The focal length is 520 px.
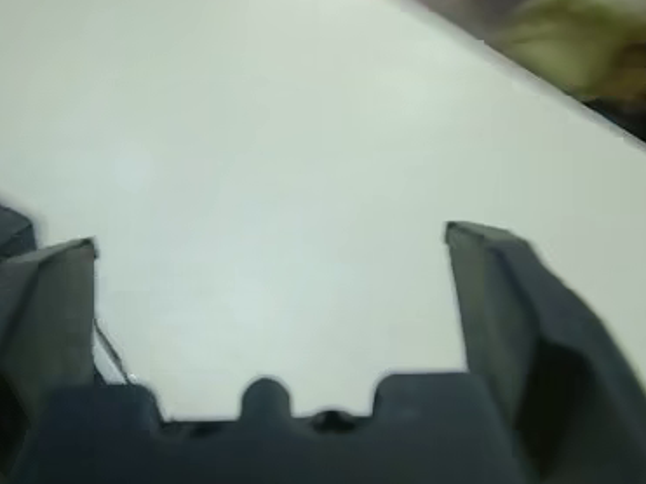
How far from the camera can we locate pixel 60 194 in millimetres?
309

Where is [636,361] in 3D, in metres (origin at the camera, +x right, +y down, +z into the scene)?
(0.189, 0.072, 0.325)

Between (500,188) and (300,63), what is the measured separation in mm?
228

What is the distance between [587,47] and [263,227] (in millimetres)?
2198

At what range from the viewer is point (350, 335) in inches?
11.18

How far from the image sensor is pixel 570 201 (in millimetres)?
445

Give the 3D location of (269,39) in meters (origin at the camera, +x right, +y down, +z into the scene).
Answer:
(-0.056, -0.209, 0.541)

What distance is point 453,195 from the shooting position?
0.411m

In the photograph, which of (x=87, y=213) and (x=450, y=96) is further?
(x=450, y=96)

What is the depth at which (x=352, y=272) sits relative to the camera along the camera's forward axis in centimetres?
32.2

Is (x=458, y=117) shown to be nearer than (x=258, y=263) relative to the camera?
No

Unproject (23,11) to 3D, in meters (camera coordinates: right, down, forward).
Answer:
(-0.278, -0.215, 0.467)

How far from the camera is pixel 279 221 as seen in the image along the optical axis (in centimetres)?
33.9

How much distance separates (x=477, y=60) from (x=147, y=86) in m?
0.388

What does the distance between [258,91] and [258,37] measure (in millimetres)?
112

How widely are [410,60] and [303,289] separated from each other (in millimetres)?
374

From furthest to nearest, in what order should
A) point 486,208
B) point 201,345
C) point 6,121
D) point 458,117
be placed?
point 458,117 → point 486,208 → point 6,121 → point 201,345

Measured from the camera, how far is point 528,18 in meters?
2.246

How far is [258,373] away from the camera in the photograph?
25.1cm

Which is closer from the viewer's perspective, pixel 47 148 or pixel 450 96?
pixel 47 148

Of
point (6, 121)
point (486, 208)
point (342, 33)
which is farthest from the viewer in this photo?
point (342, 33)

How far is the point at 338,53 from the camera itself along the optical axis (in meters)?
0.551

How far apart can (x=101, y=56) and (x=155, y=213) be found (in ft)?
0.682
